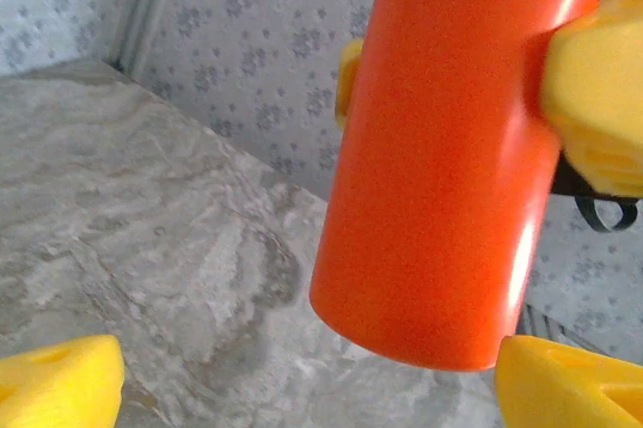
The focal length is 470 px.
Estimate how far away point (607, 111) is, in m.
0.090
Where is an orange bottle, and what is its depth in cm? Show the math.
Pixel: (448, 156)
Opposite edges: (354, 88), (559, 142)
Size in the image = √((559 − 354)² + (142 − 88)²) = 212 px
Actual size ≈ 4.7 cm
Depth = focal length × actual size / size in the image = 470 × 4.7 / 212 = 10.4 cm
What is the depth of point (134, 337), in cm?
37.6
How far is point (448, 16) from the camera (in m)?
0.096
